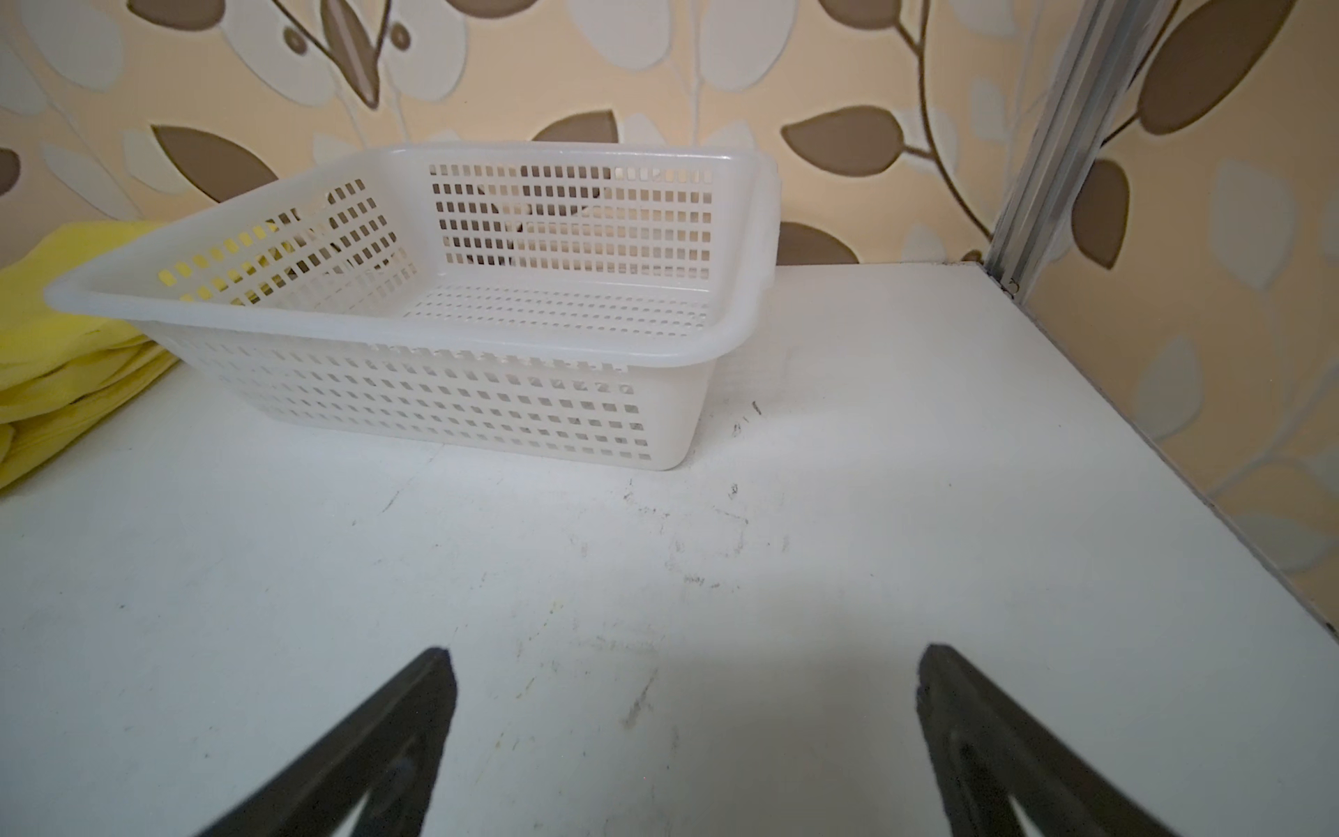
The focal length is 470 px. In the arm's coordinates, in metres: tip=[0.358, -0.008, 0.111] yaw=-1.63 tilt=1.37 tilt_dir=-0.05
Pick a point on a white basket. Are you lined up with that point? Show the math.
White basket: at (509, 298)
Going straight down, the gripper lands at: (688, 823)
Error right in the image ~ -0.158 m
Error up in the image ~ 0.349 m
Image right, in the arm's axes = (cos(yaw), sin(yaw)) = (cos(-1.63), sin(-1.63)) = (-0.059, -0.998)
Image up, in the arm's axes = (-sin(yaw), cos(yaw)) = (0.998, -0.059)
Move = error right * image right + error up * image up = -0.158 * (-0.059, -0.998) + 0.349 * (0.998, -0.059) = (0.358, 0.137) m
Target = tip + move = (0.358, -0.008) + (0.358, 0.137) = (0.716, 0.129) m
Length of the move = sqrt(0.358**2 + 0.137**2) = 0.383 m
Lined up (within 0.02 m)? 0.383 >= 0.02, so no
